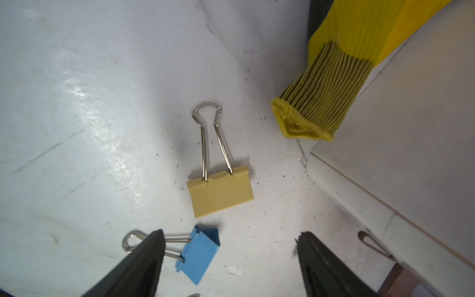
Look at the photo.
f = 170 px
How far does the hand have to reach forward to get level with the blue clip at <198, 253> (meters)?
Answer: approximately 0.04 m
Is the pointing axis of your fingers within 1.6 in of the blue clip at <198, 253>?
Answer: no
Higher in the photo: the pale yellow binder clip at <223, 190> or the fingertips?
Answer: the pale yellow binder clip at <223, 190>
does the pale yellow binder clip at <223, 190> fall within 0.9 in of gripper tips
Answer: no
